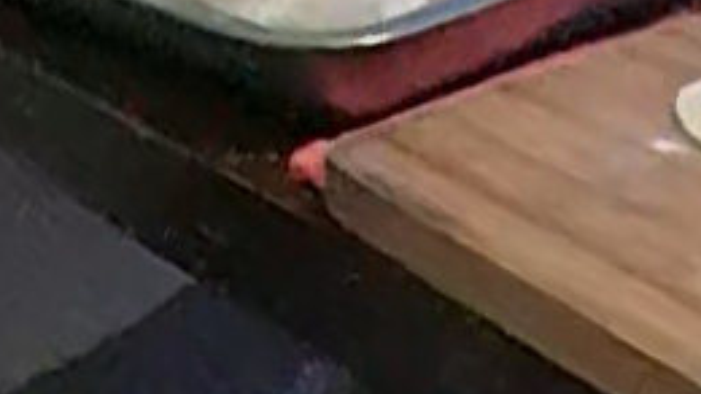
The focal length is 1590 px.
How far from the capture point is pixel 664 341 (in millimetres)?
329

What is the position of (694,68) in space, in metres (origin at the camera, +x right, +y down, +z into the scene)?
(0.098, -0.037, 0.459)

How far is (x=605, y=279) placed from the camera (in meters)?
0.349

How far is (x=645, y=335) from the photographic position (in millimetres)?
331

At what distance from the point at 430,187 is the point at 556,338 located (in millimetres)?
62

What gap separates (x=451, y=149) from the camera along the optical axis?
0.410 metres

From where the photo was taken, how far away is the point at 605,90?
17.68 inches

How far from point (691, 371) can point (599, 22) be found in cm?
21.4

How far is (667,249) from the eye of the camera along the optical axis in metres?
0.356

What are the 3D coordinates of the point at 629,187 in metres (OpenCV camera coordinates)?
(0.067, -0.002, 0.385)

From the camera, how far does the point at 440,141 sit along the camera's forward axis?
1.355 feet

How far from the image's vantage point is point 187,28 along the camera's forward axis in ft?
1.555

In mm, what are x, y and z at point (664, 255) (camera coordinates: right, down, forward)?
(69, 13, 354)

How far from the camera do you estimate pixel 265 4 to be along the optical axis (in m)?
0.526

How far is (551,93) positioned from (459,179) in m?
0.060

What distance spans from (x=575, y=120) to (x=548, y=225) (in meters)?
0.061
